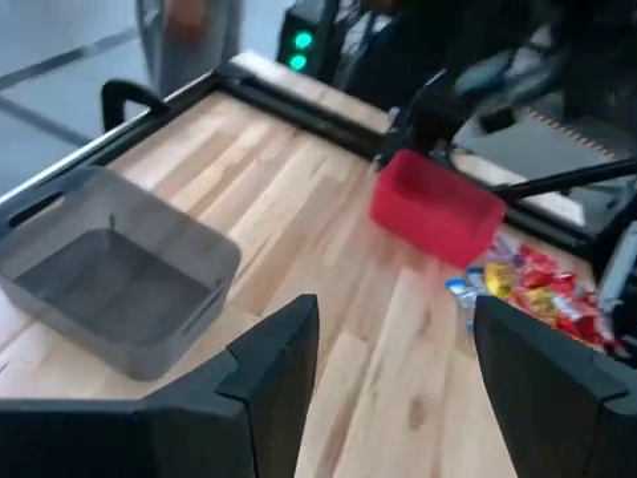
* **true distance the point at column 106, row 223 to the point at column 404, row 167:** 433 mm
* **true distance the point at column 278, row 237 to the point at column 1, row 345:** 298 mm
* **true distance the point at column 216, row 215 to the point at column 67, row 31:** 2455 mm
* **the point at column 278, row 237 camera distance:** 574 mm
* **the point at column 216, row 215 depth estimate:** 573 mm
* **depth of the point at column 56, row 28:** 2417 mm
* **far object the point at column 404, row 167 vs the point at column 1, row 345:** The point at column 404, row 167
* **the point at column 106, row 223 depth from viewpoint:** 512 mm
